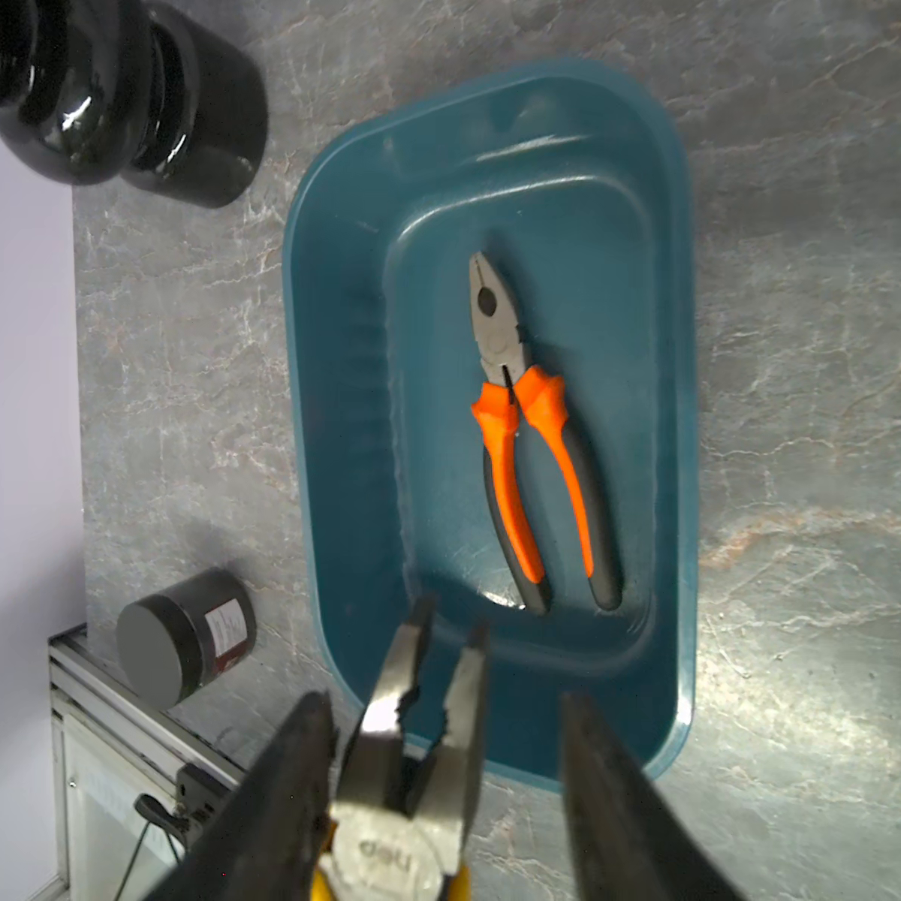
Image vertical correction to aim the jaws at the orange-handled pliers at [495, 344]: Up
the orange-handled pliers at [495, 344] depth along approach from the jaw tips: 16 cm
